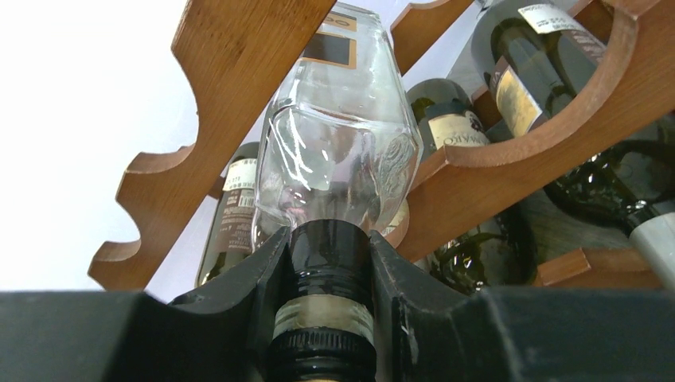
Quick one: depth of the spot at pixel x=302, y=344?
approx. 85mm

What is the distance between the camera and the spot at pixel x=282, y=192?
approx. 128mm

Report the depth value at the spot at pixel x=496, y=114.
approx. 340mm

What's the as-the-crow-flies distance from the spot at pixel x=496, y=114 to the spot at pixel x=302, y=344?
approx. 327mm

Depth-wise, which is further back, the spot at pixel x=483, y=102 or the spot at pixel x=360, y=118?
the spot at pixel x=483, y=102

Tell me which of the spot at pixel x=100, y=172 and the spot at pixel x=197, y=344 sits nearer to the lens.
the spot at pixel x=197, y=344

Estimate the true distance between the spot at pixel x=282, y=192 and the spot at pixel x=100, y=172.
approx. 459mm

